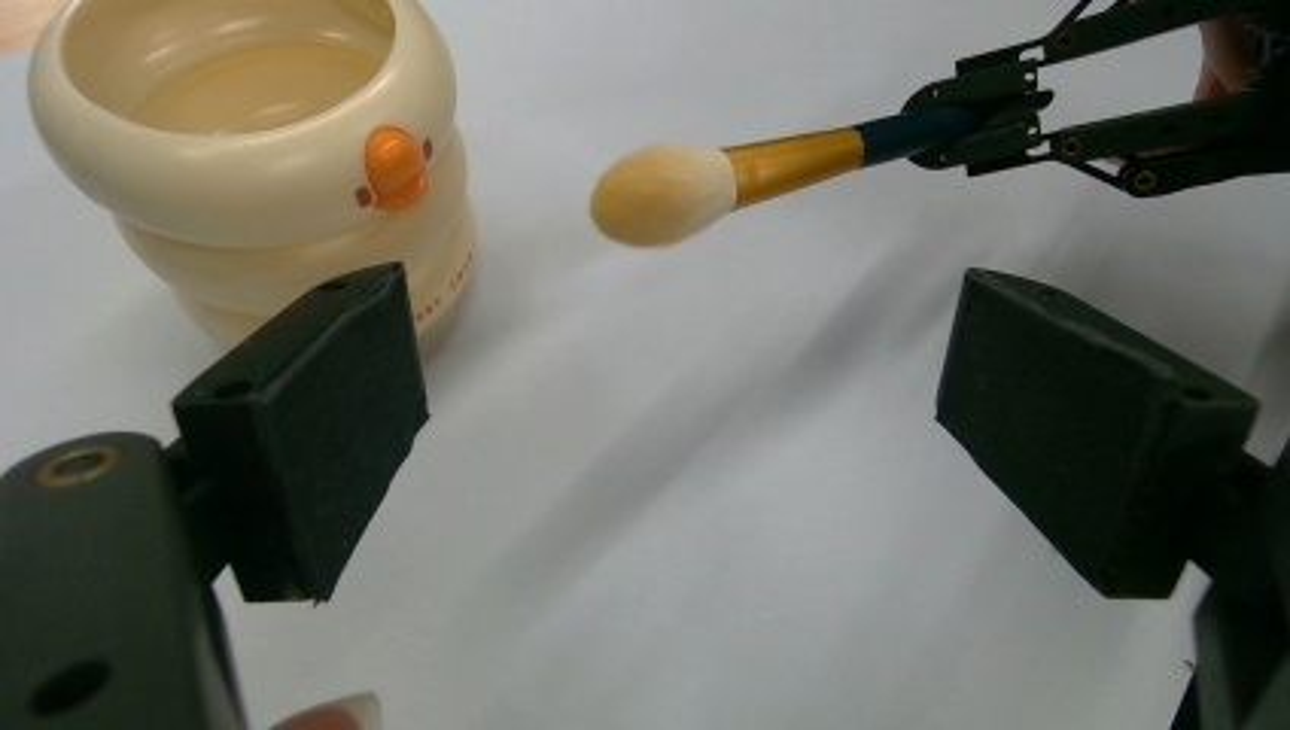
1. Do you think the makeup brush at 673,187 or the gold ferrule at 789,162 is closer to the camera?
makeup brush
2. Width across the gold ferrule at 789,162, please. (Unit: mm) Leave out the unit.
13
